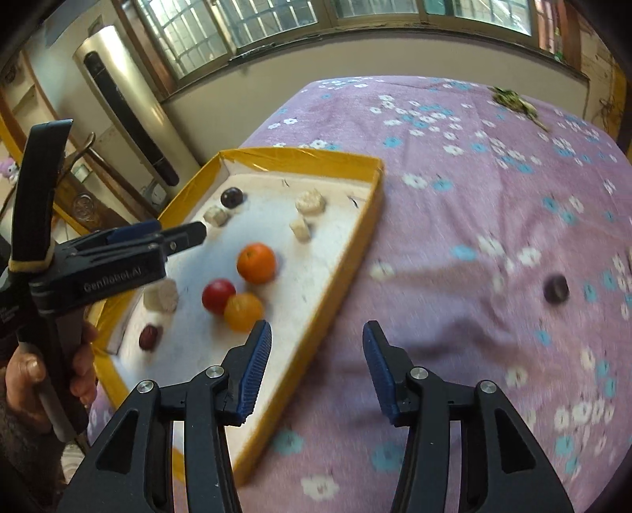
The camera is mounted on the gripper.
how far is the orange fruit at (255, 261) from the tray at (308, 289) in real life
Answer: Best guess: 1.9 in.
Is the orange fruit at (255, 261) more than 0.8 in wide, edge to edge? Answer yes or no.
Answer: Yes
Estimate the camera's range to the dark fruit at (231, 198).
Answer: That's 10.6 in.
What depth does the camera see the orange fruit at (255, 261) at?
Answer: About 7.7 in from the camera.
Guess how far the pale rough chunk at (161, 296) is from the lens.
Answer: It's 7.9 in away.
